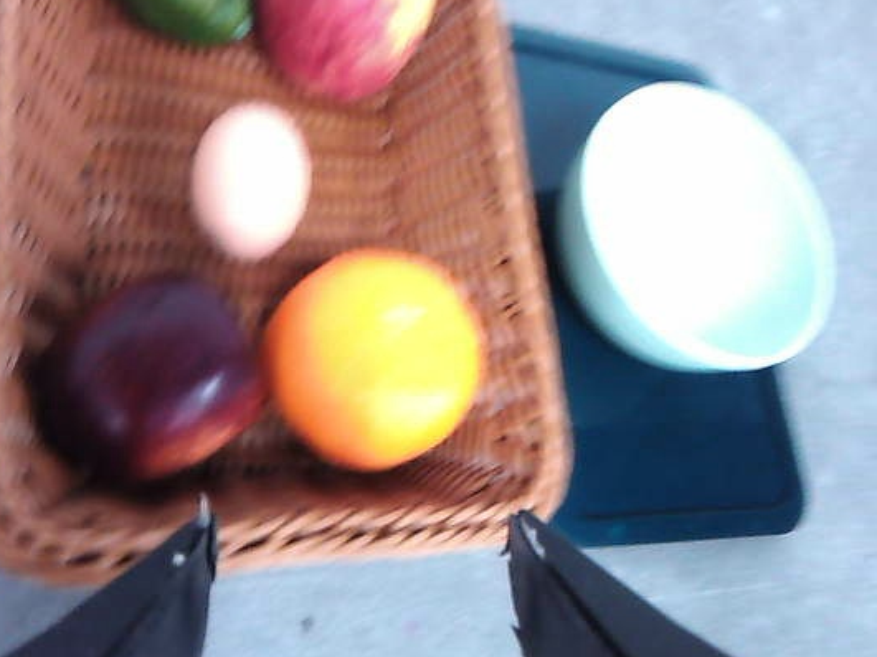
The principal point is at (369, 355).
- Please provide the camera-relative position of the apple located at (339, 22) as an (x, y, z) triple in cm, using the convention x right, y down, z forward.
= (-1.2, -12.7, 28.8)
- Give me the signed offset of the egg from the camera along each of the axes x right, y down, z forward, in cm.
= (-4.3, -6.8, 27.6)
